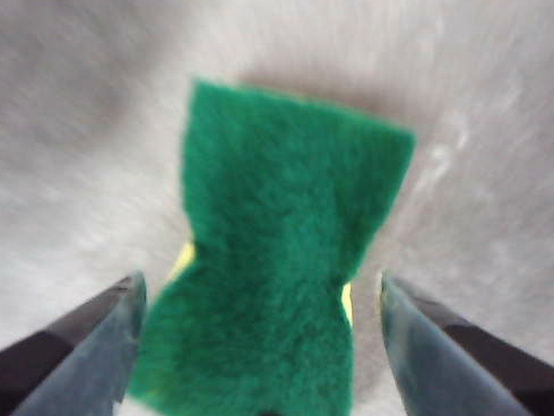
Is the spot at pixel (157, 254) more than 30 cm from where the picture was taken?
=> No.
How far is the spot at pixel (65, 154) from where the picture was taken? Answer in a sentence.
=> The depth of the spot at pixel (65, 154) is 18.2 cm.
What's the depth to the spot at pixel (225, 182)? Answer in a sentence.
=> The distance from the camera to the spot at pixel (225, 182) comes out to 14.5 cm.
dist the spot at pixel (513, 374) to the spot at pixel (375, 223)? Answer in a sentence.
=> Measured in 3D, the distance from the spot at pixel (513, 374) to the spot at pixel (375, 223) is 7.0 cm.
